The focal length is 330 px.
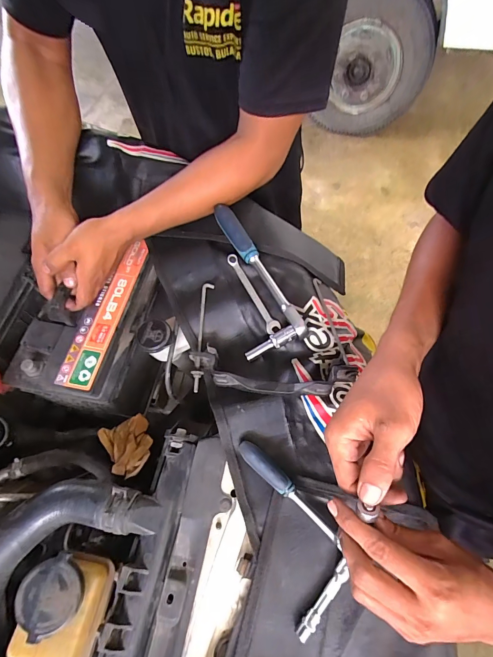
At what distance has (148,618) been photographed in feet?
1.10

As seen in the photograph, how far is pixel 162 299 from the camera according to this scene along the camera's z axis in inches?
23.47

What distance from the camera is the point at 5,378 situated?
518 mm

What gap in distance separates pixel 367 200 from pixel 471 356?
6.716 ft

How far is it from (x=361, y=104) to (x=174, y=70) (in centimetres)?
231.8

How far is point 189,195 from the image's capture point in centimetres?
49.2

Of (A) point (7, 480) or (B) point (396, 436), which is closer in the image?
(B) point (396, 436)

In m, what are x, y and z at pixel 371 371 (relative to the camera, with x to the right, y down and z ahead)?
(0.114, 0.041, 0.291)

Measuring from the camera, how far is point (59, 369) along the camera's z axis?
497 mm

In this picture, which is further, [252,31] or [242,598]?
[252,31]

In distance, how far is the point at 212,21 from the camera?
419mm

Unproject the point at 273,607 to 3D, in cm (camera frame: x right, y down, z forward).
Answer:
(3.0, 30.4, 33.4)

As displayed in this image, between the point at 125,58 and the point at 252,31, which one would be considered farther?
the point at 125,58

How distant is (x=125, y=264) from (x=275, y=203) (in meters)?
0.34

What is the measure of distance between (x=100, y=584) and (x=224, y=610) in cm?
13.9

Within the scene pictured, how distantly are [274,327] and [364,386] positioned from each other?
0.696 feet

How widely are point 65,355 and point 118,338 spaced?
0.08 meters

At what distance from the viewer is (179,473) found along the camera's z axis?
40.0 centimetres

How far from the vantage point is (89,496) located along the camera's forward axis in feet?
1.23

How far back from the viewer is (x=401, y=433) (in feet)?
0.82

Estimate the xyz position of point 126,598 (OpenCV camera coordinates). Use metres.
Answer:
(-0.126, 0.290, 0.340)

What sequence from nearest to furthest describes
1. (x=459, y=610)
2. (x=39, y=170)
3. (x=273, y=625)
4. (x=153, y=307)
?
(x=459, y=610), (x=273, y=625), (x=39, y=170), (x=153, y=307)

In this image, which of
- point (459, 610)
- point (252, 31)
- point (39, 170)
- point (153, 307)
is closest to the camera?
point (459, 610)
